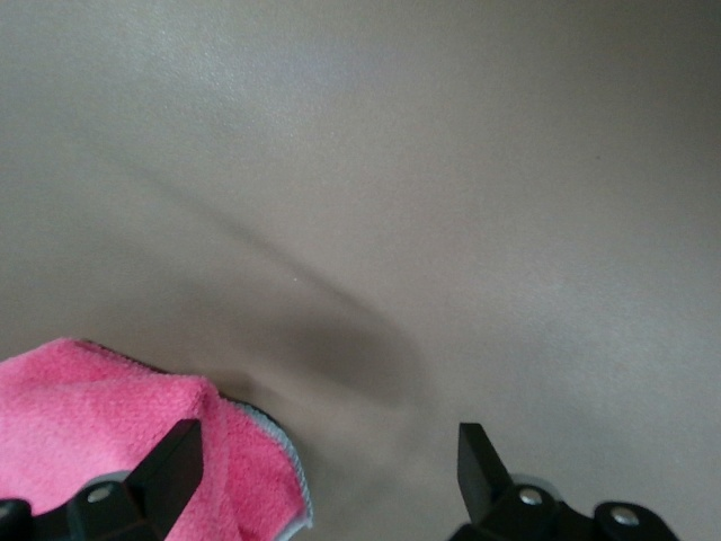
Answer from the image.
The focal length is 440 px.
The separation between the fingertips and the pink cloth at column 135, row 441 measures 68 millimetres.
